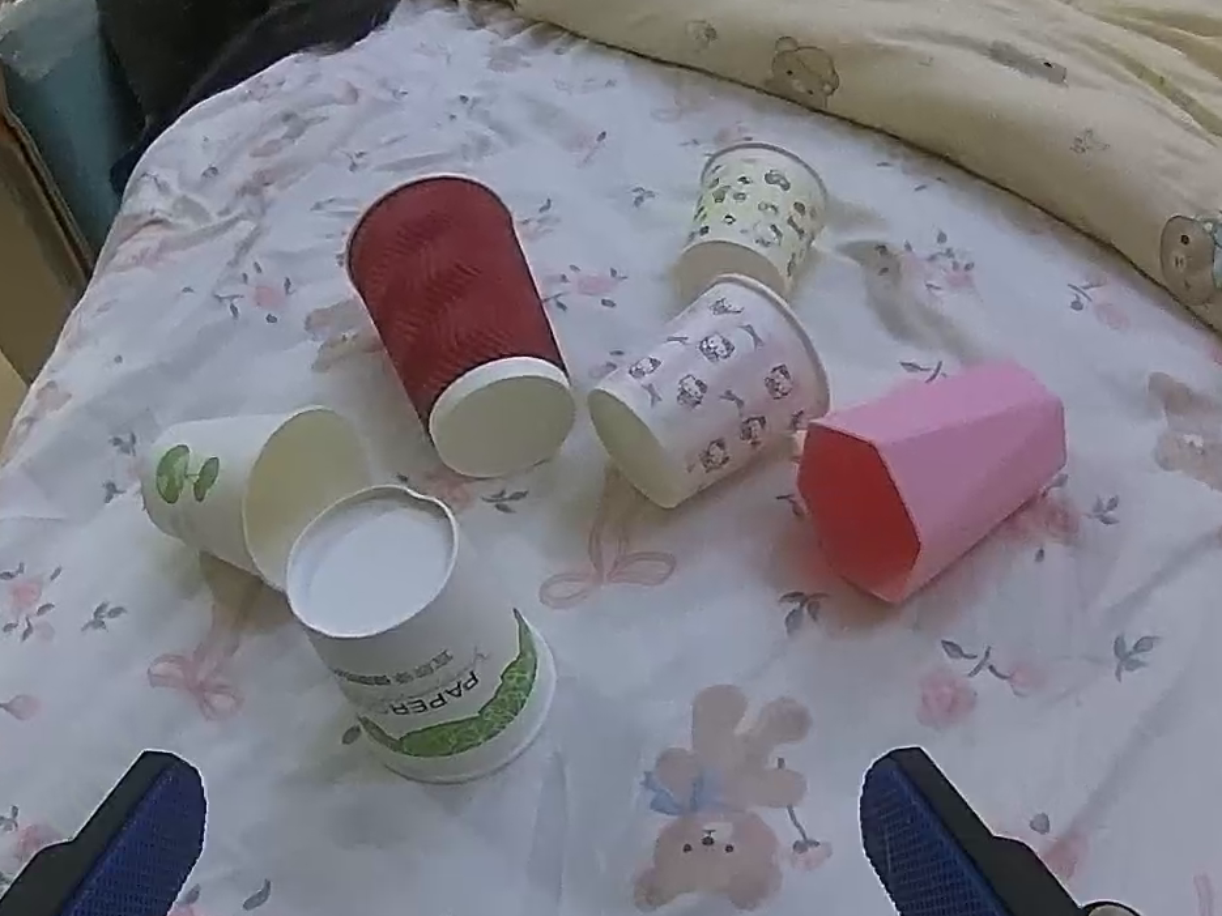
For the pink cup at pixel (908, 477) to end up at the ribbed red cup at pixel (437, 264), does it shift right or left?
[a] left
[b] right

a

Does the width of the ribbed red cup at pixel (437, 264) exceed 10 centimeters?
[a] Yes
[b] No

b

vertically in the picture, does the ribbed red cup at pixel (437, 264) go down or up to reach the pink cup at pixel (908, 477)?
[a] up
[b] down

b

